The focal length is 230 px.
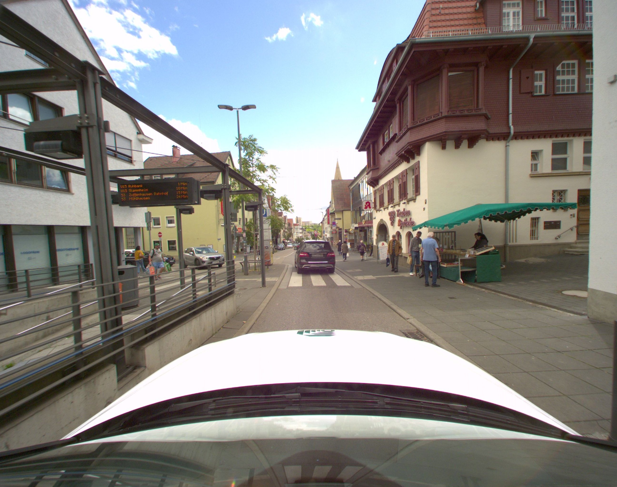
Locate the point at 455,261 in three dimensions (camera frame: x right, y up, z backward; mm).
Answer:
(6095, -838, -9874)

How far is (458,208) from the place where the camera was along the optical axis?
389 inches

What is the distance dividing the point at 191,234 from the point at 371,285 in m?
25.1

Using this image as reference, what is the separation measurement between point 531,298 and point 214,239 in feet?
89.0

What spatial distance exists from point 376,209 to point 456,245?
834 centimetres

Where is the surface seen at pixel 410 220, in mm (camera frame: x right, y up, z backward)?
(4867, 1083, -11488)

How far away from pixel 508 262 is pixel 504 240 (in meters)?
0.96

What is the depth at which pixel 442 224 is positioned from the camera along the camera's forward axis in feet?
24.0

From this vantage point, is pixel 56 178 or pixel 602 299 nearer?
pixel 602 299

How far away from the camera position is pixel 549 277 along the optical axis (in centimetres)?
719

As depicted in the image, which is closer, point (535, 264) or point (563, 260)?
point (535, 264)

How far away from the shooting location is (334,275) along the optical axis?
11.1 metres

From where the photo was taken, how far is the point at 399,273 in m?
10.3

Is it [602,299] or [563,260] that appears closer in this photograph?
[602,299]

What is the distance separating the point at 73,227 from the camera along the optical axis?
448 inches

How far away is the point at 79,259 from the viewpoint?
11563 mm

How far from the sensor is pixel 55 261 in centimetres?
1042

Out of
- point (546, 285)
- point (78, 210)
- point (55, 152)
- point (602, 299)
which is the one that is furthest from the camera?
point (78, 210)

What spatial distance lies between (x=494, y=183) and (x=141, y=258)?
1932 centimetres

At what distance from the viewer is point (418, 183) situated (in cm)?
1055

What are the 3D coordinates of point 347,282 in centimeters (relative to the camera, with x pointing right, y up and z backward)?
(135, -156, -898)

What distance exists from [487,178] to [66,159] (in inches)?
492

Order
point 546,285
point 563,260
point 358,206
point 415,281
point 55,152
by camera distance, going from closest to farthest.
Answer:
point 55,152
point 546,285
point 415,281
point 563,260
point 358,206
